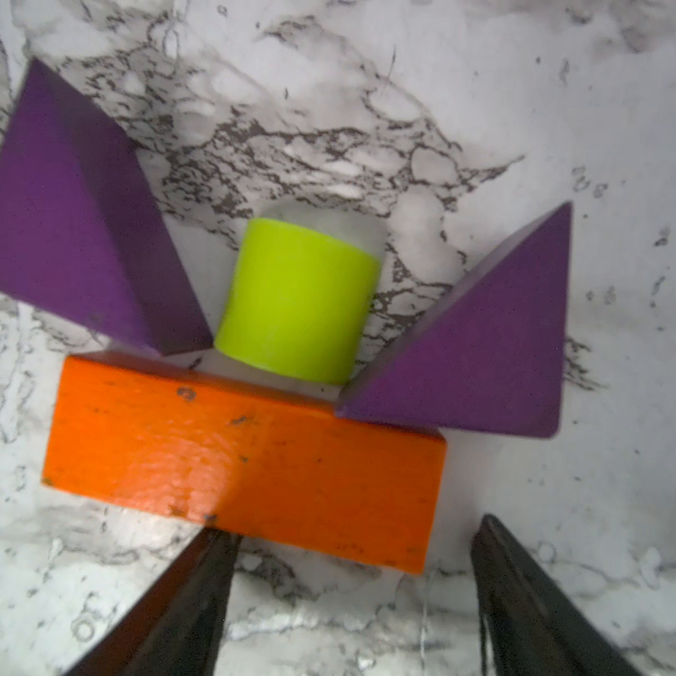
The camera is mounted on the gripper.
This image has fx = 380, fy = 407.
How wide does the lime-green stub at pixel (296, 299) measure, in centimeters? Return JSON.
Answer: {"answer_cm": 3.1}
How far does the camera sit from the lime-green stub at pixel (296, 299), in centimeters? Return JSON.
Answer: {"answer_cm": 8.2}
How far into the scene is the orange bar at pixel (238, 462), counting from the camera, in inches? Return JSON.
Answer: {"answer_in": 3.3}
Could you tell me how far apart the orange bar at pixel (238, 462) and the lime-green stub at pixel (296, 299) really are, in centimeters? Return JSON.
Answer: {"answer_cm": 3.6}
